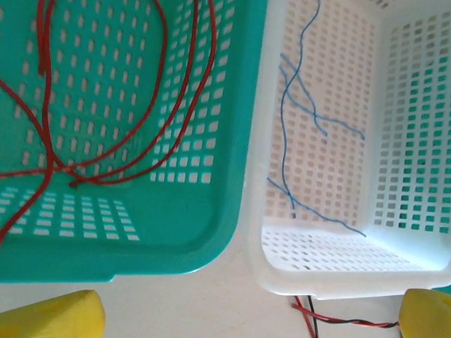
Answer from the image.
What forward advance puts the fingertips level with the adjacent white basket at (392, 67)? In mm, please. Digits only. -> 342
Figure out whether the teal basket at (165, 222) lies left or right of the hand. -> left
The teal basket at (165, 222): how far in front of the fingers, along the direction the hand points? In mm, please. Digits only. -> 94
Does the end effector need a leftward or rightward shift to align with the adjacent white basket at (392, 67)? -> right
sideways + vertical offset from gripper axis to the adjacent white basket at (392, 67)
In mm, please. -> right by 177 and up by 43
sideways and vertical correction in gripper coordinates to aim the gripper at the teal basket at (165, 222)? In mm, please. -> left by 52 and down by 29
